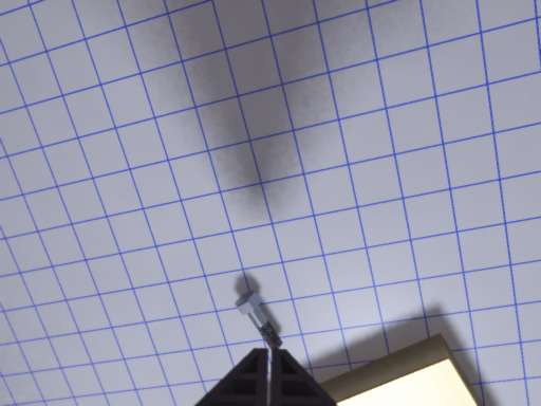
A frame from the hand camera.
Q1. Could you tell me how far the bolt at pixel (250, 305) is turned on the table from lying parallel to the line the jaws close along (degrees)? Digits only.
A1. 57

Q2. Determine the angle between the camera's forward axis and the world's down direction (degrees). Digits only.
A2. 19

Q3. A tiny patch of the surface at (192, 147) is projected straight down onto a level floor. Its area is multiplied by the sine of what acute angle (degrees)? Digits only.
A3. 90

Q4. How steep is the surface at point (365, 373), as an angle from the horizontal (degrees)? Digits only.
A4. 90

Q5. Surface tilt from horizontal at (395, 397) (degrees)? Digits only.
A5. 0

